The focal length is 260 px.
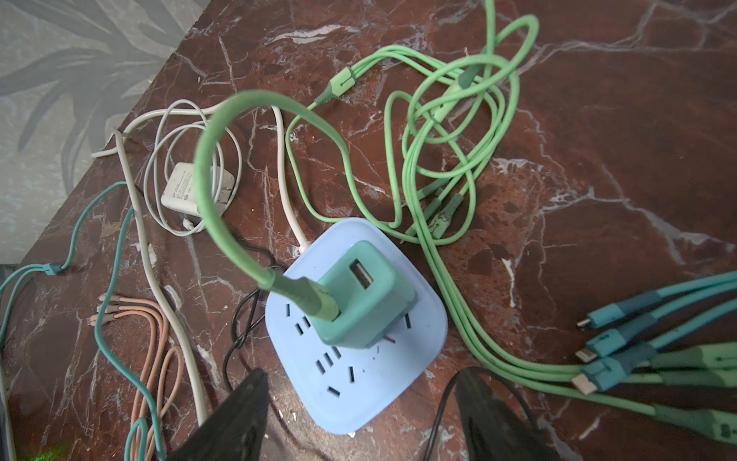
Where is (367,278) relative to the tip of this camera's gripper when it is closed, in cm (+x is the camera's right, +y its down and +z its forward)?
(0.5, -3.2, 1.3)

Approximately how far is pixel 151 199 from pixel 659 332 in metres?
0.44

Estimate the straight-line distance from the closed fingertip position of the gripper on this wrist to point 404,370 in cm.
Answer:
5.2

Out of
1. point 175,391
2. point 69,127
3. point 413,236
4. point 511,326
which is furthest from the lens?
point 69,127

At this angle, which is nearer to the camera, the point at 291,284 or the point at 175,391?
the point at 291,284

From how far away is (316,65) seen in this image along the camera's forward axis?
0.27 metres

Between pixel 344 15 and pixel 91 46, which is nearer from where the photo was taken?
pixel 344 15

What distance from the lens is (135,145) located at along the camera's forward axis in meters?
0.35

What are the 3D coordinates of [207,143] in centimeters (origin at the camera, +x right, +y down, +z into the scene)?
(-3.8, -2.1, 6.5)

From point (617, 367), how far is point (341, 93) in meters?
0.25

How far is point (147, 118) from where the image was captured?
12.21 inches

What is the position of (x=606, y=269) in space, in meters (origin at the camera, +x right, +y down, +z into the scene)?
(0.135, 0.019, 0.142)

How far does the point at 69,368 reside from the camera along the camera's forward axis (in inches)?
10.93

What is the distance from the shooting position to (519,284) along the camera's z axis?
15.5 cm

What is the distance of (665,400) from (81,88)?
683mm

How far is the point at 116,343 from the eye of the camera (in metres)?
0.26

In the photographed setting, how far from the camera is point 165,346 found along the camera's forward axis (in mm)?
237

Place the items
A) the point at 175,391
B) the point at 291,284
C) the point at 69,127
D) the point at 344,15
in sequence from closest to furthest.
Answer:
1. the point at 291,284
2. the point at 175,391
3. the point at 344,15
4. the point at 69,127

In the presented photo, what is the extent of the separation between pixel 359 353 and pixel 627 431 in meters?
0.13

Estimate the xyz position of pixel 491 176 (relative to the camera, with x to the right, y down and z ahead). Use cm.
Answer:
(9.0, -3.5, 17.6)

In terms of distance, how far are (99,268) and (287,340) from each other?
0.976 ft

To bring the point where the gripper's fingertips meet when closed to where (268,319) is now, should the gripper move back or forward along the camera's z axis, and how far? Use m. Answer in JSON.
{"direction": "forward", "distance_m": 0.079}

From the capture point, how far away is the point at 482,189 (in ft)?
0.58

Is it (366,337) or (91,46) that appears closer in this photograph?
(366,337)

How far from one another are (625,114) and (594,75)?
1.30 inches

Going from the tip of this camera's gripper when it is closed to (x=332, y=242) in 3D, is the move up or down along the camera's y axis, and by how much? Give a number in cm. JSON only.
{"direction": "up", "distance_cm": 4.4}

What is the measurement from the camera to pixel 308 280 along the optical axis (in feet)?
0.30
